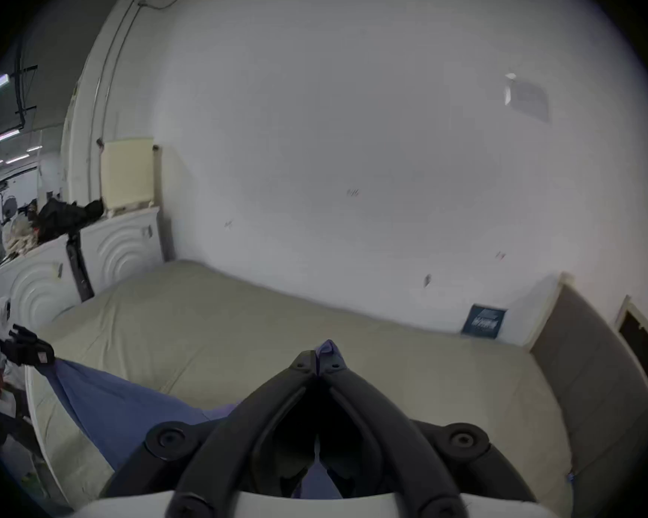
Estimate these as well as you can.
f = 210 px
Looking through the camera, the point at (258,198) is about 872 mm away.
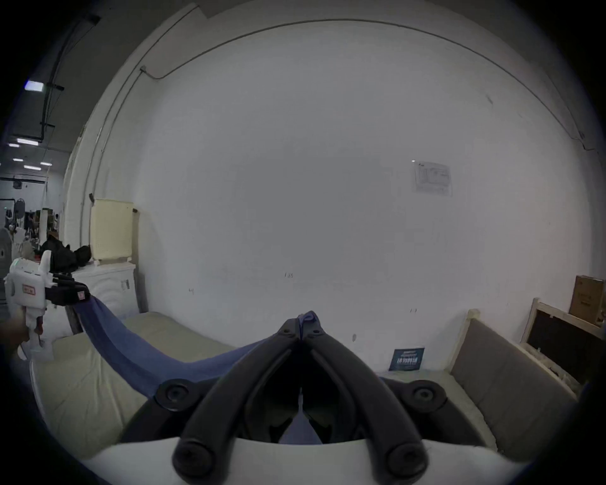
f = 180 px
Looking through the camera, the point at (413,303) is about 725 mm away.
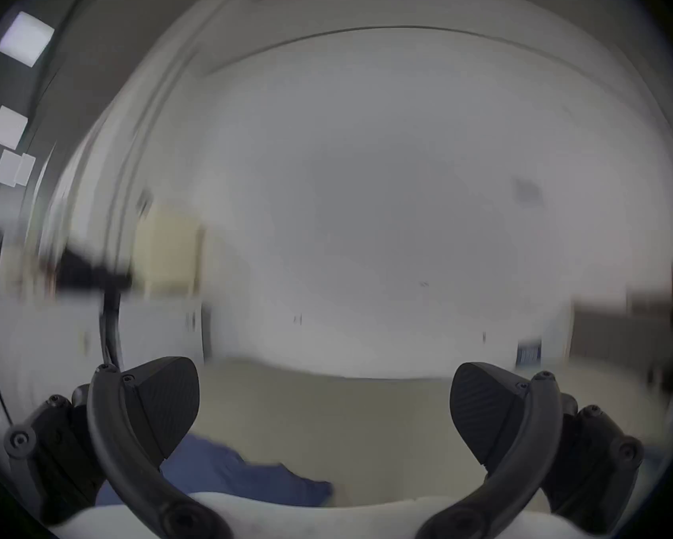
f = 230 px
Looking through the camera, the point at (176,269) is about 1107 mm away.
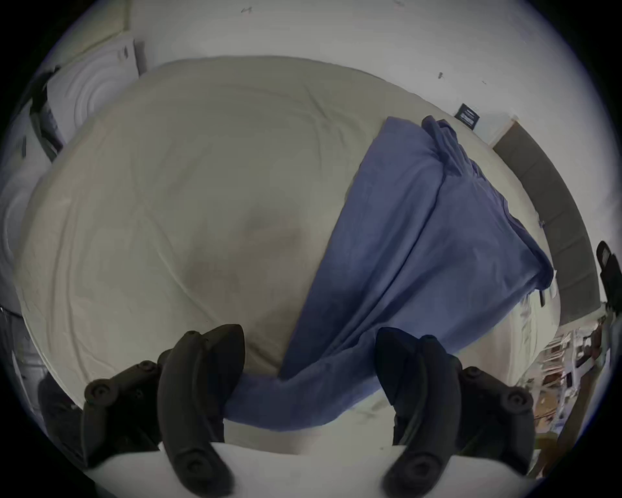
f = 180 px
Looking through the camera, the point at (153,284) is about 106 mm away.
